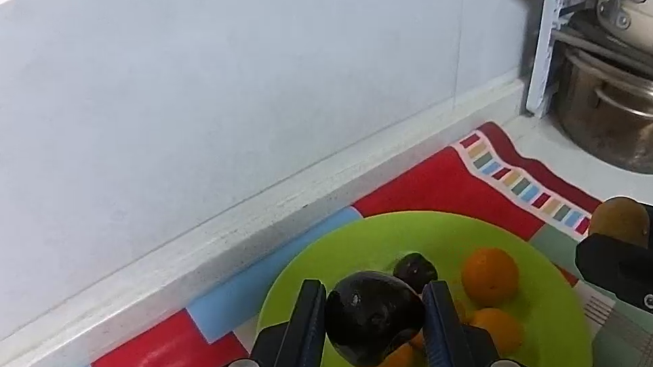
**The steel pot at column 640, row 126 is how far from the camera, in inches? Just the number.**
15

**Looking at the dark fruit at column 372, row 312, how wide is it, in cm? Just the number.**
3

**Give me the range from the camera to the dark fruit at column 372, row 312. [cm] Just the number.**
11

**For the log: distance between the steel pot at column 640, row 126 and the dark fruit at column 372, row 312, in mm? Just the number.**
401

